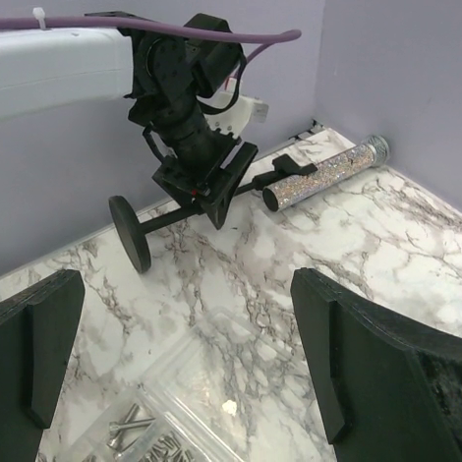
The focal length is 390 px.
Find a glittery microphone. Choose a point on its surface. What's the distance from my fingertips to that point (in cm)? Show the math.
Where the fingertips would meet: pixel (186, 279), depth ≈ 14.9 cm
Glittery microphone: pixel (283, 194), depth ≈ 55.2 cm
Ahead = object depth − fingertip depth = 55.2 − 14.9 = 40.3 cm
Right of the fingertips ≈ 12.2 cm
Down from the fingertips ≈ -6.8 cm
Total distance = √(ahead² + right² + down²) = √(40.3² + 12.2² + (-6.8)²) = 42.7 cm
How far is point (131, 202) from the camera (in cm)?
65.4
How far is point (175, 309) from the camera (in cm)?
50.1
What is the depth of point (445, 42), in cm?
46.9
